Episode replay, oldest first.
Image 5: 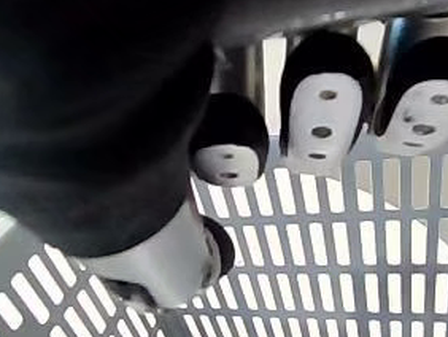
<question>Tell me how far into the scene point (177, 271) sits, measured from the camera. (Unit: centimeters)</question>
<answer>10.1 centimeters.</answer>
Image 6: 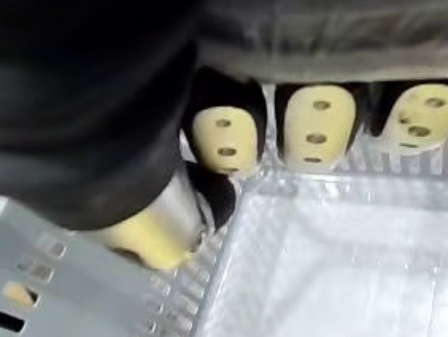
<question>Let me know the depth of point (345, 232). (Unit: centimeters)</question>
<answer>37.6 centimeters.</answer>
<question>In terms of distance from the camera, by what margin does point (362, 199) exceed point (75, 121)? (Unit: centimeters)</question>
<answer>32.2 centimeters.</answer>
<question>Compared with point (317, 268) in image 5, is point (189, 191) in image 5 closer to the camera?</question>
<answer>Yes.</answer>
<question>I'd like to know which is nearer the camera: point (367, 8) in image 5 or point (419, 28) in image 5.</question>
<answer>Point (367, 8) in image 5.</answer>
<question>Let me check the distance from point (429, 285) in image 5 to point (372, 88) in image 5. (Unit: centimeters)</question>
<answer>26.6 centimeters.</answer>
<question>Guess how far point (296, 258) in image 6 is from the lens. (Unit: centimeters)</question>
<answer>37.8 centimeters.</answer>
